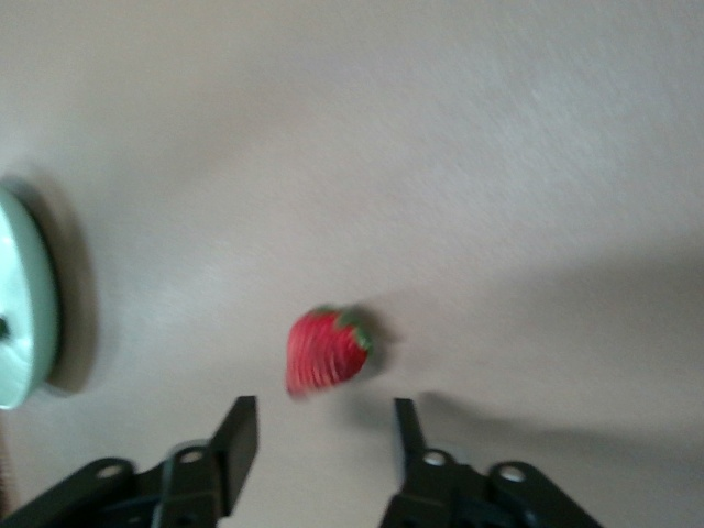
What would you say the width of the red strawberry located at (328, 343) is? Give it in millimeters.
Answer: 34
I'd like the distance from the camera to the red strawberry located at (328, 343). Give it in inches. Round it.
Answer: 6
